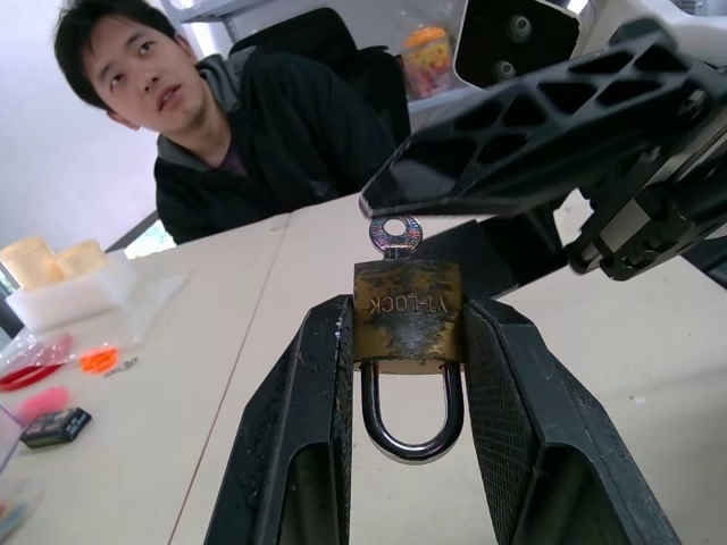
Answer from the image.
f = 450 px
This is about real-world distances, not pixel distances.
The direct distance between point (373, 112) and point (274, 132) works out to 19.7 centimetres.
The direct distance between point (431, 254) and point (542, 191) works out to 6.3 centimetres.
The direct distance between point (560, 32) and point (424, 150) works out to 8.5 centimetres.
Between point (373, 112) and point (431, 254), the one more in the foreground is point (431, 254).
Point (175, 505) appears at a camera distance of 28.0 centimetres.
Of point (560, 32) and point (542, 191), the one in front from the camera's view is point (542, 191).
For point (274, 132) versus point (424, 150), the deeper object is point (274, 132).
